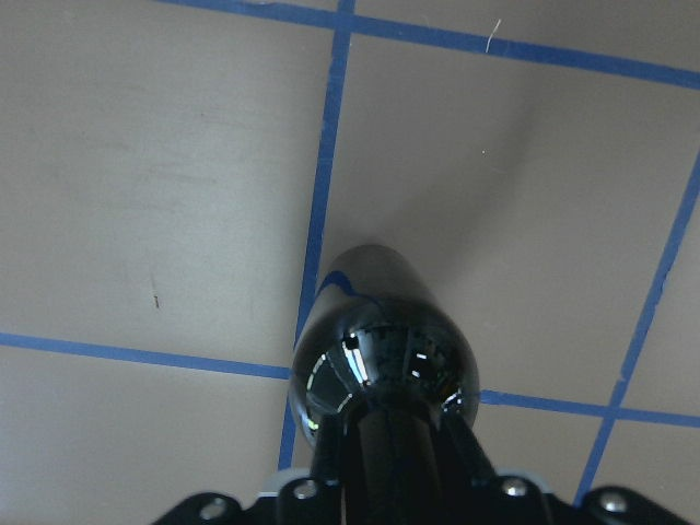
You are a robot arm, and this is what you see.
please estimate depth for point column 458, row 303
Roughly is fine.
Answer: 14 inches.
please estimate depth for point column 266, row 214
Roughly is fine.
Answer: 13 inches.
please estimate depth for point column 521, row 407
Roughly is fine.
Answer: 15 inches.
please estimate depth for point column 392, row 212
Roughly is fine.
Answer: 13 inches.
please estimate depth for point column 244, row 343
Roughly is fine.
Answer: 14 inches.
please estimate depth for point column 189, row 124
Roughly is fine.
Answer: 12 inches.
what is distance between point column 521, row 407 and point column 266, row 214
Roughly is fine.
Answer: Around 9 inches, point to point.
